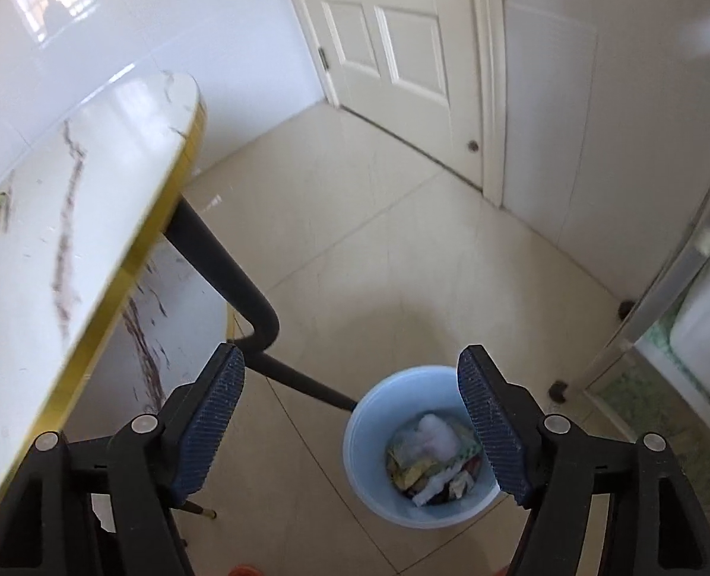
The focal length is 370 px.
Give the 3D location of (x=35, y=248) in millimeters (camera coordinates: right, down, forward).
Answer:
(-219, -21, 180)

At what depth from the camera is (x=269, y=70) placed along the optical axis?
123.3 cm

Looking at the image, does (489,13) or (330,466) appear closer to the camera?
(489,13)

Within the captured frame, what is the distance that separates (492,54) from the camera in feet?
1.895

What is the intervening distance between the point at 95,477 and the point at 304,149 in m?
1.336

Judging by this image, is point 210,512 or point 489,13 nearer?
point 489,13

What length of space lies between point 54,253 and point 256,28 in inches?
52.22

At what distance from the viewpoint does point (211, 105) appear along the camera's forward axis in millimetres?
1197

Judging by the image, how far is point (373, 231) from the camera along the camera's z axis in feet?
3.271

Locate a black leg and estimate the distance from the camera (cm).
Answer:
[233, 285], 27.6 cm

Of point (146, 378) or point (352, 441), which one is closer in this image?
point (146, 378)

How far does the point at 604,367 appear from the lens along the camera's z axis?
445mm

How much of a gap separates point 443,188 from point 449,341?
0.474m

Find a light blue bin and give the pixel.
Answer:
(373,460)

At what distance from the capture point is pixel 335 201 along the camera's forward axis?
109.0 centimetres

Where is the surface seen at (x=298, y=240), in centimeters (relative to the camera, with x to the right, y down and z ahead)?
(-16.3, -13.6, 103.9)

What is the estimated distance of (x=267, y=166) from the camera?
1.267 m

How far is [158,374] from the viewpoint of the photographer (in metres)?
0.370

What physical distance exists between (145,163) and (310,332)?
28.06 inches
